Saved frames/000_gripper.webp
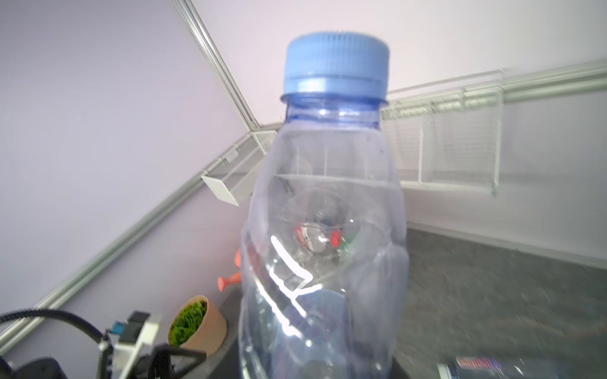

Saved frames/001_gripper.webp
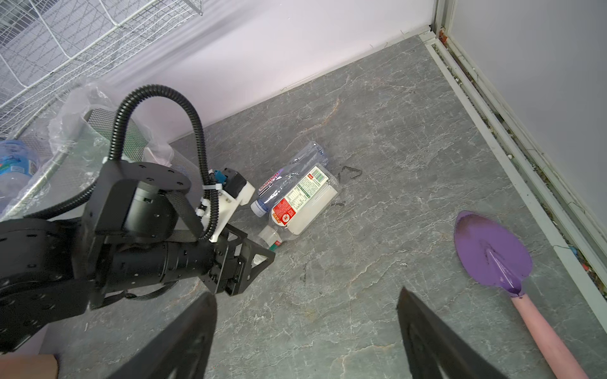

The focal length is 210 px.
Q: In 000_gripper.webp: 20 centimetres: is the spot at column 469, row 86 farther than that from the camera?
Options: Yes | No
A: Yes
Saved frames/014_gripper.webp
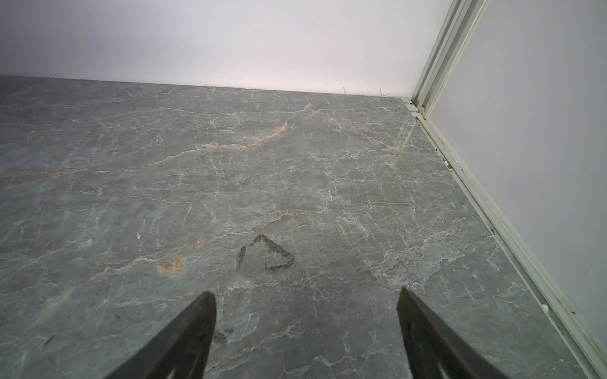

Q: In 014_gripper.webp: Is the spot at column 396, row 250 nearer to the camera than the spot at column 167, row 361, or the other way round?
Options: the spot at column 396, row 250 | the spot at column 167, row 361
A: the spot at column 167, row 361
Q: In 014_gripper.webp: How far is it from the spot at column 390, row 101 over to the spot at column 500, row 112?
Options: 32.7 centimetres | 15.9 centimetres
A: 15.9 centimetres
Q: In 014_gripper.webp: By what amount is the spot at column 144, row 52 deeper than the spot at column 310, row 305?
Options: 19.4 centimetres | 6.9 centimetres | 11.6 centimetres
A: 19.4 centimetres
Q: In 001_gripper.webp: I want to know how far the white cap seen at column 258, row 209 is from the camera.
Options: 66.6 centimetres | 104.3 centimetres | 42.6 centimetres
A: 42.6 centimetres
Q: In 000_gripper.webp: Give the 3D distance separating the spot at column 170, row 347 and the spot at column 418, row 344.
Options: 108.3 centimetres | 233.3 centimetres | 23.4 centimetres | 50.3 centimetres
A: 50.3 centimetres
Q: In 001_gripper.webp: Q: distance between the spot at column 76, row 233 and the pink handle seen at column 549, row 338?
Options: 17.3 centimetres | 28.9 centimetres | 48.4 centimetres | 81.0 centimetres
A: 48.4 centimetres
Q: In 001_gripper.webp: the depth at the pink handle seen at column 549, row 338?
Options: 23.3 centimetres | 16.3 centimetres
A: 23.3 centimetres
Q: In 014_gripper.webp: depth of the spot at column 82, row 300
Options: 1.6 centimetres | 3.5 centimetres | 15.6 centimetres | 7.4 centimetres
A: 15.6 centimetres
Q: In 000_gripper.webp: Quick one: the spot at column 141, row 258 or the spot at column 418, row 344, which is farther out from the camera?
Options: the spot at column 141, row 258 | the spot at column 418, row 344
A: the spot at column 141, row 258
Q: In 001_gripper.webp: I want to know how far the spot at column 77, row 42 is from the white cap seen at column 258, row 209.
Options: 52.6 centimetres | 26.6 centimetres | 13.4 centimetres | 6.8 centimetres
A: 52.6 centimetres
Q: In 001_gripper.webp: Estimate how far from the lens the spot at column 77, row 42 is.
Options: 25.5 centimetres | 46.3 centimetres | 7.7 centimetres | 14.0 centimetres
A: 46.3 centimetres
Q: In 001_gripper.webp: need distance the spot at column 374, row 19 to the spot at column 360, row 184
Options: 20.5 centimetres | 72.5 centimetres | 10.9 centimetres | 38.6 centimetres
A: 38.6 centimetres
